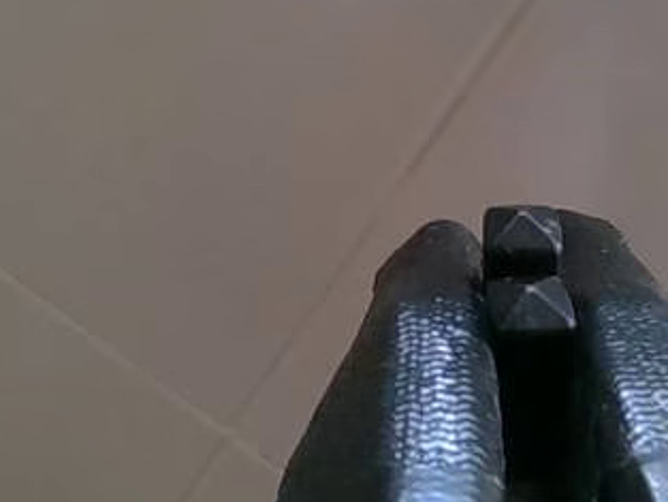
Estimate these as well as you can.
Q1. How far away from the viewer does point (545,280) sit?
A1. Approx. 7.6 cm.

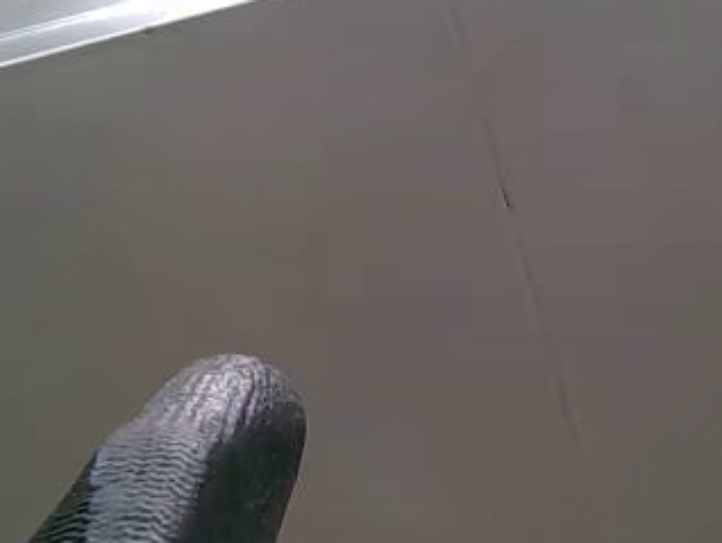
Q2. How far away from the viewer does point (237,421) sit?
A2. Approx. 8.5 cm.

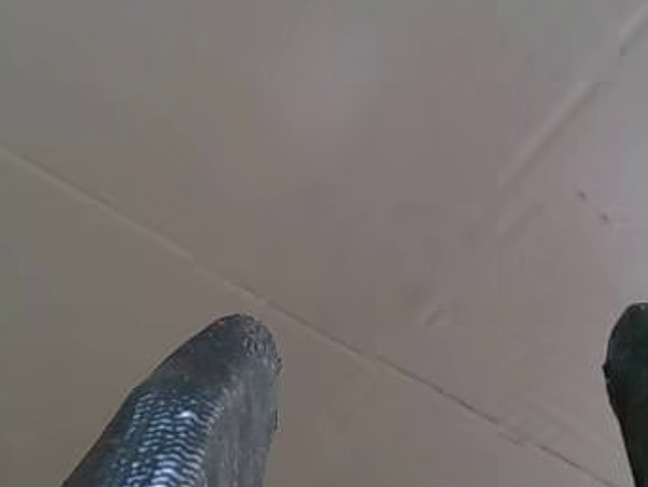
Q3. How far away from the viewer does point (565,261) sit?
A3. Approx. 23.0 cm.

